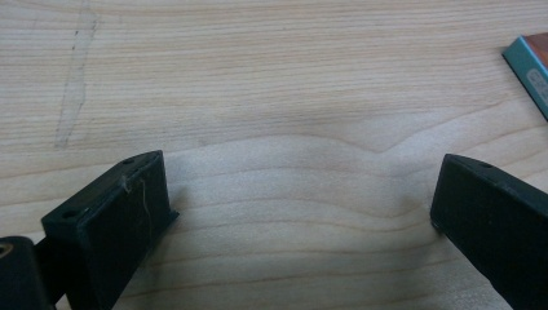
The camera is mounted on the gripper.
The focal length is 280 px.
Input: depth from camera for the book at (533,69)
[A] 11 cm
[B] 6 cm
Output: A
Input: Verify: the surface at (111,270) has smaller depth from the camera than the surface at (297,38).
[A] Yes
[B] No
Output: A
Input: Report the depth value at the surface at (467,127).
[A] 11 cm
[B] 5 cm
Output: A
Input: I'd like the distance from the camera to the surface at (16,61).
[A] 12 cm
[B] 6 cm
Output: A
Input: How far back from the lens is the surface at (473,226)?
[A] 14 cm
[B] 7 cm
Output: B
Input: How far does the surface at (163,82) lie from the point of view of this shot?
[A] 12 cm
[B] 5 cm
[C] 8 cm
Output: A
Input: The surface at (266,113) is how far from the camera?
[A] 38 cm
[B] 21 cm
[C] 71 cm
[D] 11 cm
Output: D
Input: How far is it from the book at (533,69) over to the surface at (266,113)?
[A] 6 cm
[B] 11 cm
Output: B
